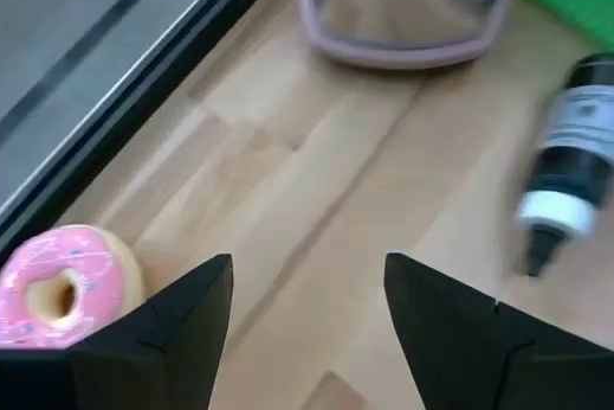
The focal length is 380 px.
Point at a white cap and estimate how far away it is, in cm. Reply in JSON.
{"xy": [553, 209], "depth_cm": 17.3}
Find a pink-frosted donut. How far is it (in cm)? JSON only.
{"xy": [66, 289], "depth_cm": 19.8}
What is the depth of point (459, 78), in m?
0.23
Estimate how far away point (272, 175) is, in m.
0.23
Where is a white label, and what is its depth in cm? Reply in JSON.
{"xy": [598, 117], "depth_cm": 17.8}
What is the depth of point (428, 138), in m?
0.22
